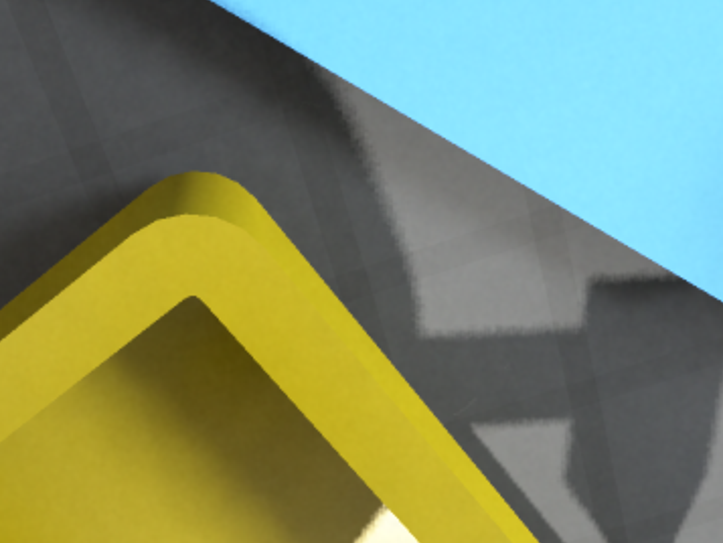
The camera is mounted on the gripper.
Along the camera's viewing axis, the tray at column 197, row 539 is 102 millimeters out.
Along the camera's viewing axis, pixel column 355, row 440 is 82 millimeters out.
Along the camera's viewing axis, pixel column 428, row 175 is 95 millimeters out.
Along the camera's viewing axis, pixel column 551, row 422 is 108 millimeters out.
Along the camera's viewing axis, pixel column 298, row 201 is 93 millimeters out.
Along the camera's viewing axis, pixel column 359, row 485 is 103 millimeters out.
